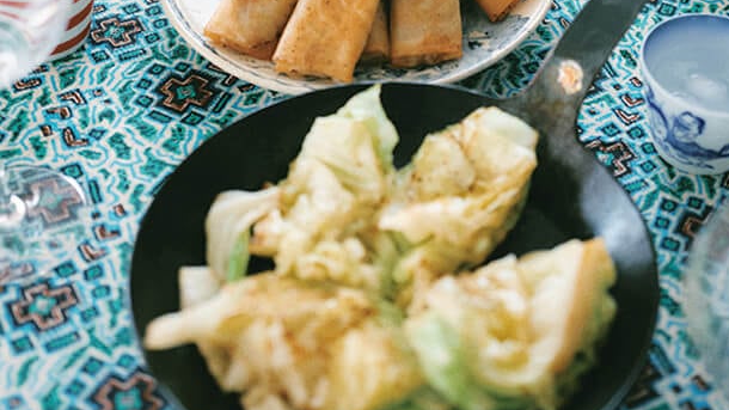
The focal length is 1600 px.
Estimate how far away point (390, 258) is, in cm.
80.1
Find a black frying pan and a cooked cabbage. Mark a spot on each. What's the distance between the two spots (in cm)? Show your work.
Black frying pan: at (541, 222), depth ≈ 84.5 cm
Cooked cabbage: at (392, 294), depth ≈ 79.2 cm
Gap across the image ≈ 8.3 cm
Depth gap = 84.5 - 79.2 = 5.3 cm
Distance = √(gap across the image² + depth gap²) = √(8.3² + 5.3²) = 9.8 cm
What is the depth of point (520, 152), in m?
0.828
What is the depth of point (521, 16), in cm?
95.7
